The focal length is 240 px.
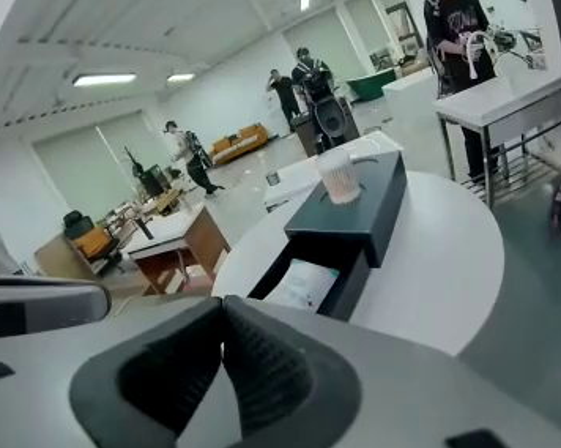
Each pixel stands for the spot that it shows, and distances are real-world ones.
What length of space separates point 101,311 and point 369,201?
0.382 m

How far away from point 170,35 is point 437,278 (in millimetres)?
4494

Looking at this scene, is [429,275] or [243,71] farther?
[243,71]

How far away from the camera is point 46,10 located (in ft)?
2.946

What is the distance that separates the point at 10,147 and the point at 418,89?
6.206 metres

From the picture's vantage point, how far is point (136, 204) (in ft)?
14.972

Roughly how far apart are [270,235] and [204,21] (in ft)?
14.335

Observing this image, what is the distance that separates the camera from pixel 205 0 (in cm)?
241.5

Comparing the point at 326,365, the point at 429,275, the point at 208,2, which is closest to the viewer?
the point at 326,365

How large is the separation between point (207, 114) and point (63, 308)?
6.236m

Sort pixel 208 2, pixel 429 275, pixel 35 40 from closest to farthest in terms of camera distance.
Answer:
pixel 429 275 → pixel 35 40 → pixel 208 2

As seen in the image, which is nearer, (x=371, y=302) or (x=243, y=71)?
(x=371, y=302)

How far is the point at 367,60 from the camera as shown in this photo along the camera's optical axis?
528.2 centimetres

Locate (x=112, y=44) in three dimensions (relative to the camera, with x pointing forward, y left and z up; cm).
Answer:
(214.9, 220.0, 241.9)

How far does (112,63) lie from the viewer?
249.8 cm

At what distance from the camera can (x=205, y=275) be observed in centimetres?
204.9

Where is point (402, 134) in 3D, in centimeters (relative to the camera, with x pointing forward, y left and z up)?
(322.7, -179.1, 119.6)

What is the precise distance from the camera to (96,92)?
318.5 cm

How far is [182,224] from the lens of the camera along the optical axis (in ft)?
4.906

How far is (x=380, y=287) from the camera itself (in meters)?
0.352

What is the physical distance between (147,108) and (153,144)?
1.083 m

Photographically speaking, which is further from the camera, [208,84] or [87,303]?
[208,84]

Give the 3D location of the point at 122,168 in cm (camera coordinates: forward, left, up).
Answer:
(440.4, 346.0, 116.2)
